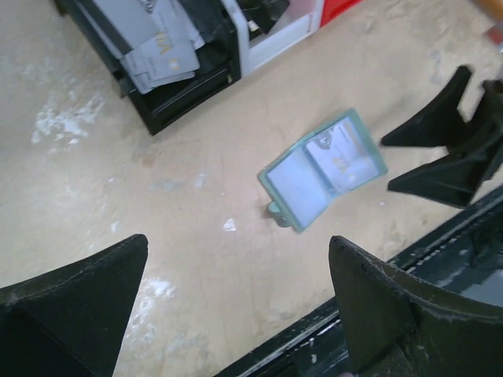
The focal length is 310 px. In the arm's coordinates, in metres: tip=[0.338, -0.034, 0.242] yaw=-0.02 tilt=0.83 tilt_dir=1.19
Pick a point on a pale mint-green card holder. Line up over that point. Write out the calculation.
Pale mint-green card holder: at (335, 159)
Going straight down, the gripper lands at: (176, 200)
Error right in the image: about 0.216 m
Error up in the image: about 0.051 m
Image right, in the arm's axes = (cos(yaw), sin(yaw)) = (cos(-0.02), sin(-0.02)) = (1.000, -0.020)
Image up, in the arm's axes = (-sin(yaw), cos(yaw)) = (0.020, 1.000)
Move = error right * image right + error up * image up = 0.216 * (1.000, -0.020) + 0.051 * (0.020, 1.000) = (0.217, 0.047) m
Goal = tip + move = (0.338, -0.034) + (0.217, 0.047) = (0.555, 0.013) m
Distance to move = sqrt(0.217^2 + 0.047^2) = 0.222 m
Lined up already (within 0.02 m)? 0.222 >= 0.02, so no
